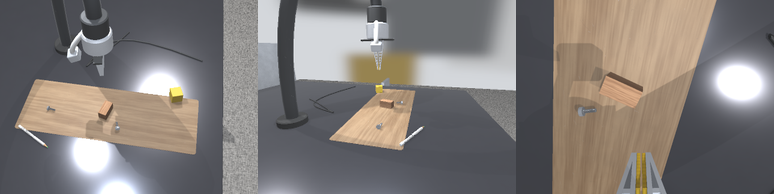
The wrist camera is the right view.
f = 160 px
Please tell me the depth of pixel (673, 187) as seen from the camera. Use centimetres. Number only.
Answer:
30.1
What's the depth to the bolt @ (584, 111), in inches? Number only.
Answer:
9.3
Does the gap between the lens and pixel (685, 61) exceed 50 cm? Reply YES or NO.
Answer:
NO
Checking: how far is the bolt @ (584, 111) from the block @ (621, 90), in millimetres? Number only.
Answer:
74
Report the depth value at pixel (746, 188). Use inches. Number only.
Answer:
11.9
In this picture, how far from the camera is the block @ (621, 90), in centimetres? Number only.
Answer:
20.7
